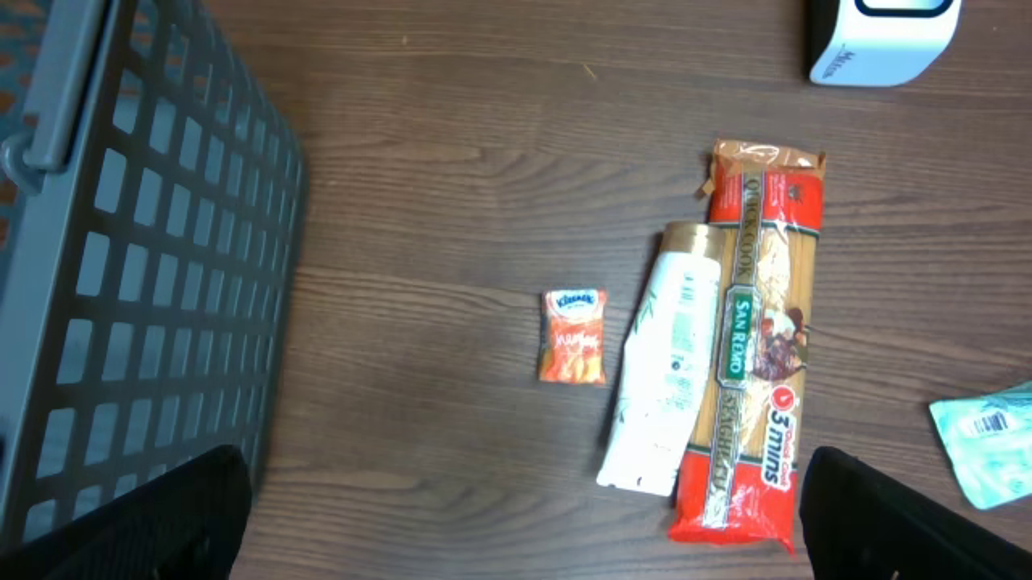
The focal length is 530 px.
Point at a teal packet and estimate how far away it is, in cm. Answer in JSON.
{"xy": [984, 424], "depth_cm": 40.1}
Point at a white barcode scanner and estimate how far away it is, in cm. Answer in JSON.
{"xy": [879, 39], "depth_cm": 39.9}
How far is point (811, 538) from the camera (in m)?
0.085
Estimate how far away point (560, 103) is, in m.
0.465
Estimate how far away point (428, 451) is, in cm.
43.1
